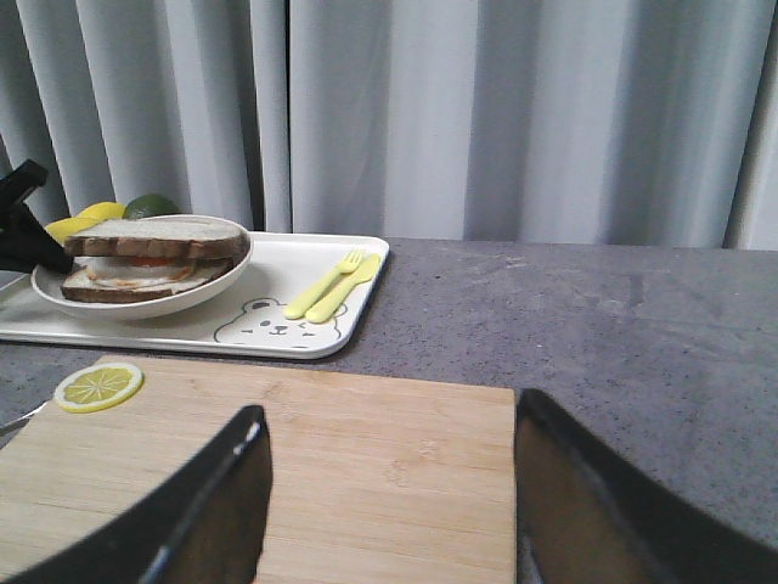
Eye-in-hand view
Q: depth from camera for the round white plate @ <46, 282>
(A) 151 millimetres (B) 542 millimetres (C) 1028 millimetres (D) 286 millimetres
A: (B) 542 millimetres
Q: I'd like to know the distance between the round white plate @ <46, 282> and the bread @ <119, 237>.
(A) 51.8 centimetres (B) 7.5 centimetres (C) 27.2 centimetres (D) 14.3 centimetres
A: (B) 7.5 centimetres
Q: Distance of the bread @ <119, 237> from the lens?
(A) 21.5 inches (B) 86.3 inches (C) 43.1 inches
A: (A) 21.5 inches
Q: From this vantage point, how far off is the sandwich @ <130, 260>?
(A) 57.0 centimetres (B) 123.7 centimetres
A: (A) 57.0 centimetres
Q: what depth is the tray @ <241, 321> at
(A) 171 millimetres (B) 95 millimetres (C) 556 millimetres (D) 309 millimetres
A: (C) 556 millimetres
